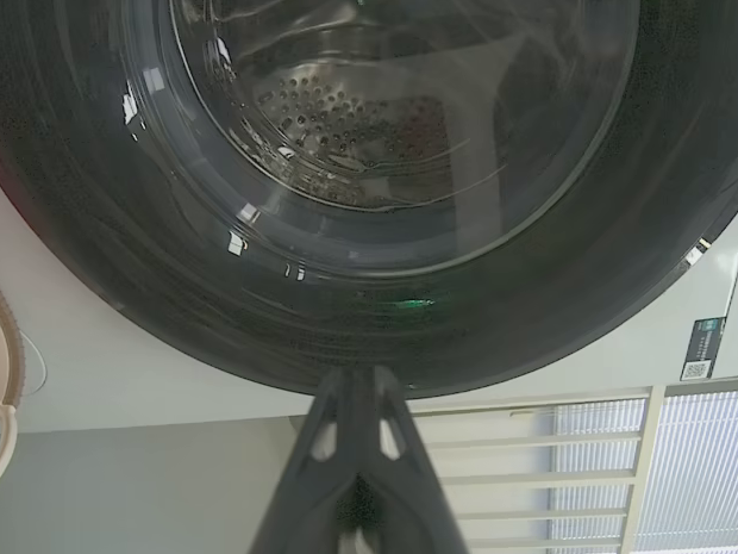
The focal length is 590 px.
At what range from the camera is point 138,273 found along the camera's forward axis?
15.83 inches

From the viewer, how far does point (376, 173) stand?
428mm

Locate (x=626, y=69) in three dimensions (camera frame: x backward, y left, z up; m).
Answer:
(-0.355, -0.157, 0.125)

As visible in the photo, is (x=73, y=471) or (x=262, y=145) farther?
(x=73, y=471)

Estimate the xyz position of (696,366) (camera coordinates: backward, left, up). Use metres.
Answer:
(-0.479, -0.271, -0.074)

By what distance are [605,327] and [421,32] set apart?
232 mm

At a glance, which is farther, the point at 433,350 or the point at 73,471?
the point at 73,471

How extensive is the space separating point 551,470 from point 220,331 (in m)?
1.66

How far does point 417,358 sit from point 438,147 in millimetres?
152

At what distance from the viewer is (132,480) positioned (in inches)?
33.51

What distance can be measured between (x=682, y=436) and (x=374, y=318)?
5.241 feet

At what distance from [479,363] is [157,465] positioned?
703mm

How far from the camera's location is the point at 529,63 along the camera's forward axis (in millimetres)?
377

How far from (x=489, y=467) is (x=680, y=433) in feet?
1.83

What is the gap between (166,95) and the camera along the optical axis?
39.2 cm

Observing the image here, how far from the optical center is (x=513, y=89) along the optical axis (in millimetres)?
386

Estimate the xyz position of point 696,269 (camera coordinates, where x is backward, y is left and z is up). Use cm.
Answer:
(-42.3, -23.8, 0.5)

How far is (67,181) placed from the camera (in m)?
0.37

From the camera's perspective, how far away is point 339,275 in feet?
1.39

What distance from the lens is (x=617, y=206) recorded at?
37.0 centimetres
